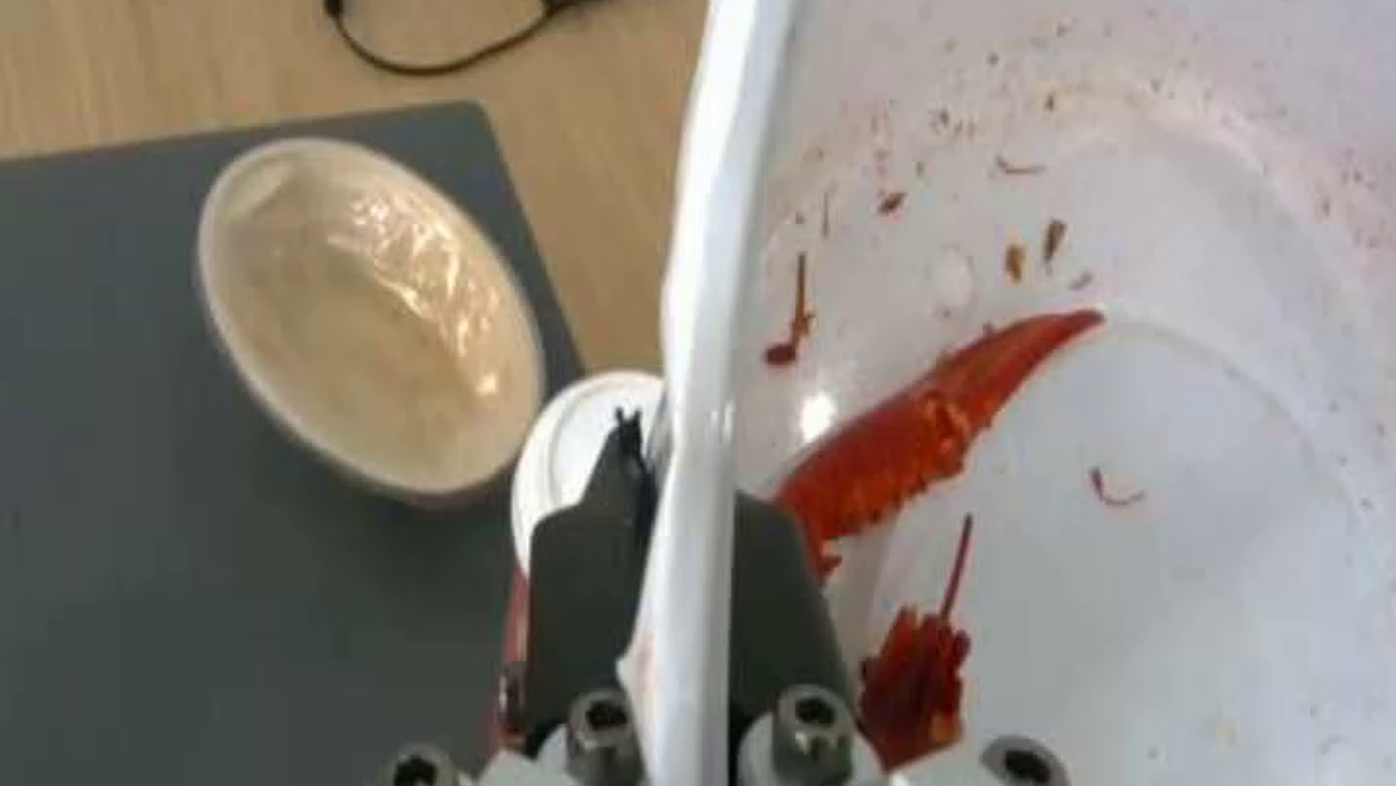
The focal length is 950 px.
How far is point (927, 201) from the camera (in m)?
0.162
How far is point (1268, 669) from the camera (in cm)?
17.4
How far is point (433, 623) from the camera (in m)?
0.518
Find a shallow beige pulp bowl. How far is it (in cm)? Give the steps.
Pixel: (369, 316)
Edge pixels: (271, 413), (468, 216)
Apparent size = √((468 - 271)² + (413 - 216)²) = 279 px
True size ≈ 15.1 cm
Distance from the camera = focal length × true size / apparent size = 950 × 15.1 / 279 = 51.4 cm
